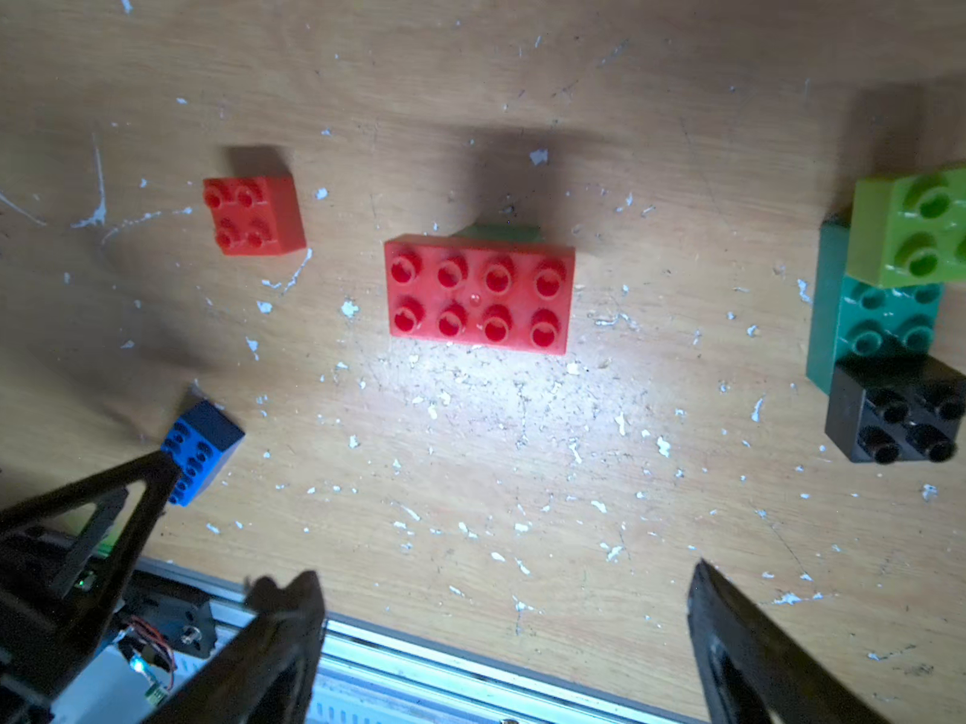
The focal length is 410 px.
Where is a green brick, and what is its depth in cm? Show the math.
Position in the image: (933, 222)
Endpoints: (931, 174), (943, 282)
Span in the image = √((943 - 931)² + (282 - 174)²) = 109 px
Actual span ≈ 3.1 cm
Depth = focal length · actual span / span in the image = 410 · 3.1 / 109 = 11.7 cm
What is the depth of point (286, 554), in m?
0.295
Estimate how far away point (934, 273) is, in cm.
12.2
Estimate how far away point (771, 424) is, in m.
0.192
